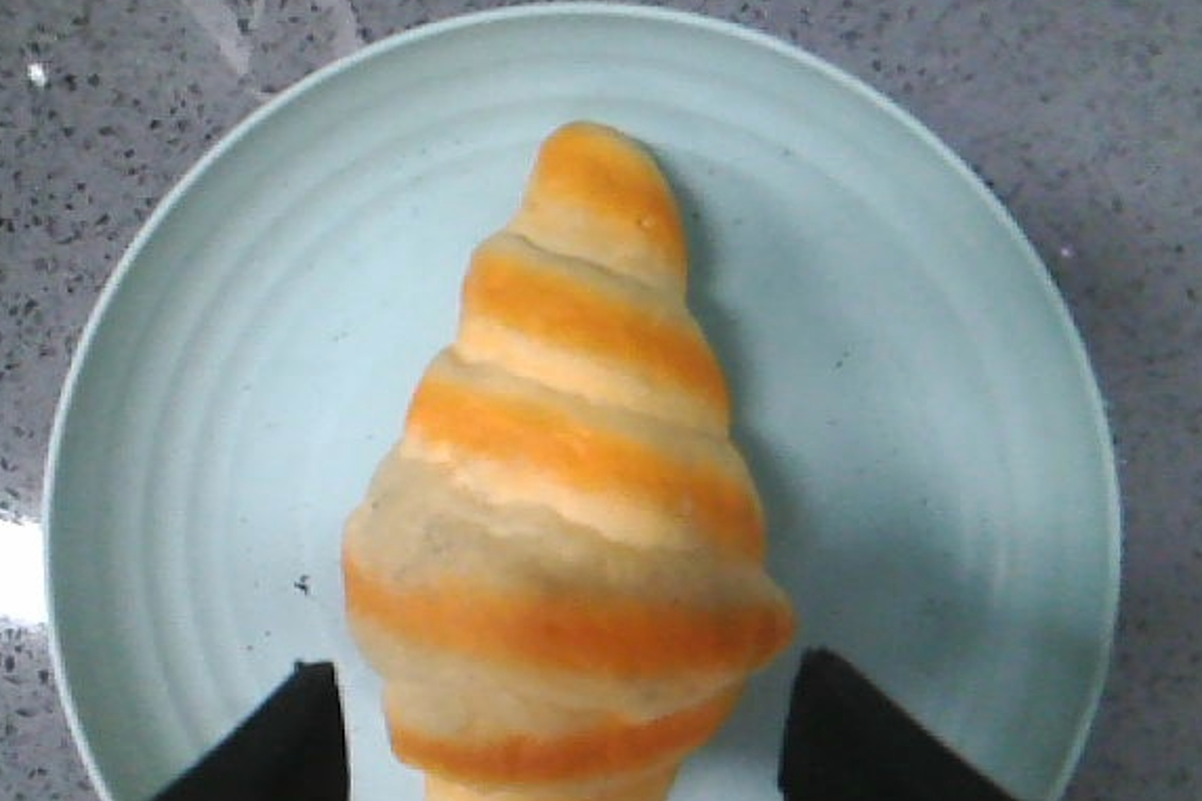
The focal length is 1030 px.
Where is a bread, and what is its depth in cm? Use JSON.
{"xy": [566, 608], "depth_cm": 16.9}
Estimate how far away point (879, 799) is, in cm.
8.9
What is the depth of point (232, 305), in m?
0.21
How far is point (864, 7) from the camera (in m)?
0.23
